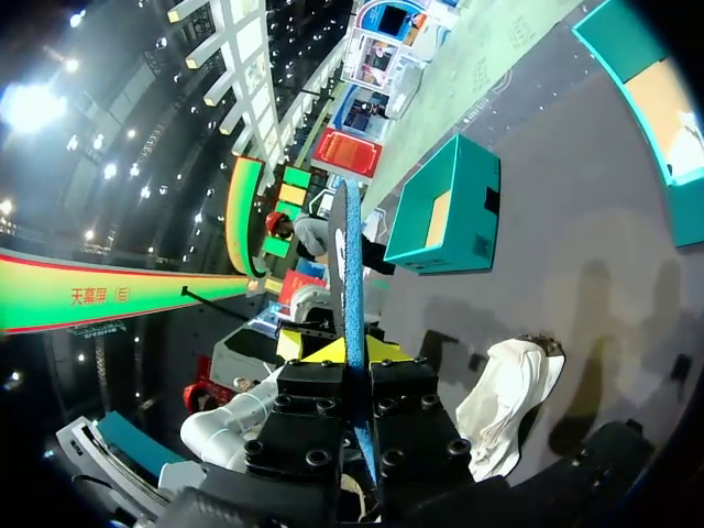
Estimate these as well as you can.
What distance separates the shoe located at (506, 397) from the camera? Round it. around 21 cm
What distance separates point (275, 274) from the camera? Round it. around 781 cm
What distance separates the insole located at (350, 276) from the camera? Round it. around 10 cm
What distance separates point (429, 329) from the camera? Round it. around 61 cm
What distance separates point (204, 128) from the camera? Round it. around 472 cm
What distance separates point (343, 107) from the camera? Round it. around 720 cm
